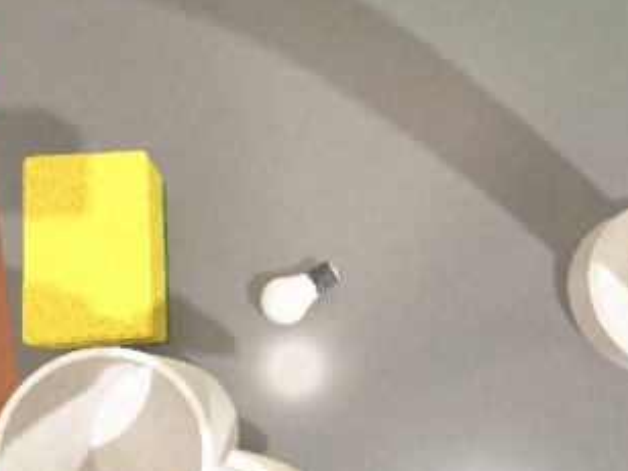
Input: Judging from the image, how far is the mug at pixel <123, 455> from the sponge at pixel <94, 251>? Reply in plain English.
Output: Looks like 4in.
Input: Is the sponge at pixel <94, 251> more distant from the camera than 16in?
Output: No
Input: For this photo, is pixel <531, 204> or the bulb at pixel <296, 292> closer to the camera? Reply in plain English.
Output: It looks like the bulb at pixel <296, 292> is nearer.
